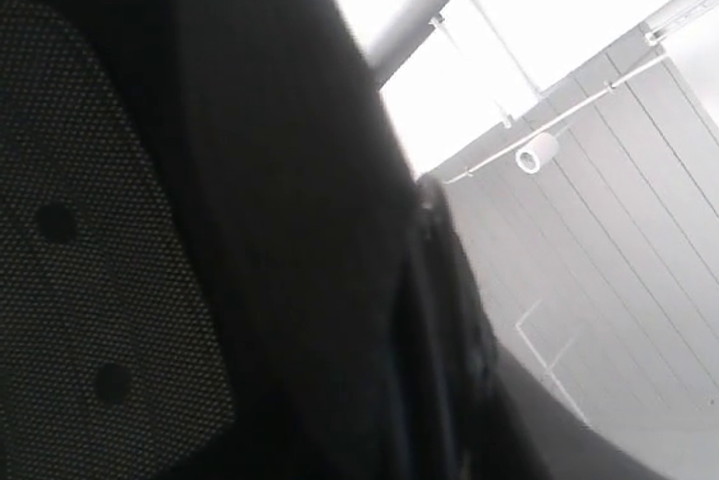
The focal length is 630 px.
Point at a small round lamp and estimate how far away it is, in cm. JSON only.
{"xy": [536, 155], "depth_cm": 239.8}
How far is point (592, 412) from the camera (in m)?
4.70
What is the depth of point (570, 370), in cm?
462.5
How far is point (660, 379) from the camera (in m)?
4.11
